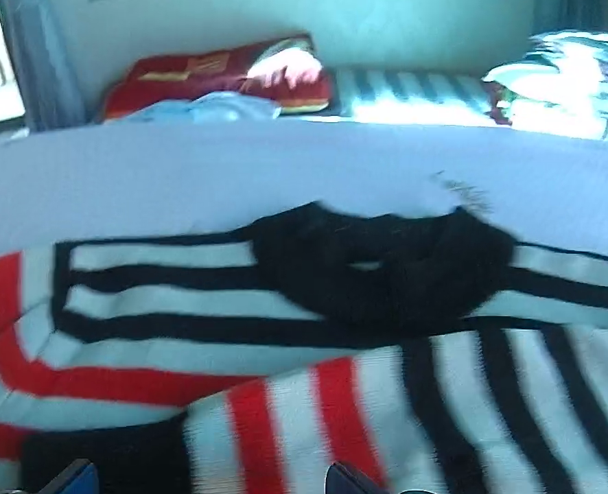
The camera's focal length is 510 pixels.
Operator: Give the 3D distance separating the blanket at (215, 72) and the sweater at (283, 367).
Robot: The distance separating the blanket at (215, 72) and the sweater at (283, 367) is roughly 55.8 inches.
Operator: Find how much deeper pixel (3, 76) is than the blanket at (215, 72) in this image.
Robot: Subtracting the depth of the blanket at (215, 72) from that of pixel (3, 76) gives 65.6 inches.
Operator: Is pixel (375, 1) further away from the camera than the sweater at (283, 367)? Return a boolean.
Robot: true
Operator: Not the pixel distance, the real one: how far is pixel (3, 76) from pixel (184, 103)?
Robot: In the real scene, pixel (3, 76) and pixel (184, 103) are separated by 123.3 inches, point to point.
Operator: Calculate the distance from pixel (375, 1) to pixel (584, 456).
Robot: Straight-line distance, pixel (375, 1) to pixel (584, 456): 69.9 inches.
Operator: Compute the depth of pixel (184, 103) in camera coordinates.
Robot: Pixel (184, 103) sits 35.9 inches from the camera.
